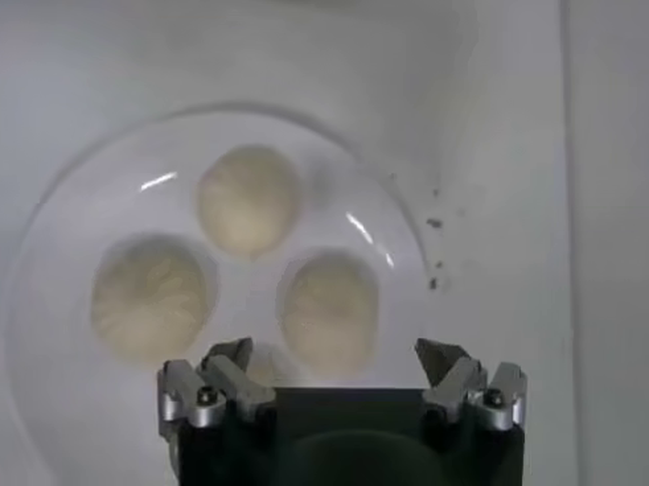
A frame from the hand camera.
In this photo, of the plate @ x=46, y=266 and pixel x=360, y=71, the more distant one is pixel x=360, y=71.
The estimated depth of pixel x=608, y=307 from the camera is 0.41 m.
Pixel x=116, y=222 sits 0.32 m from the camera.
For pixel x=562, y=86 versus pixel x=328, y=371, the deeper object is pixel x=562, y=86.
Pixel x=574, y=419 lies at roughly 0.40 m from the camera.
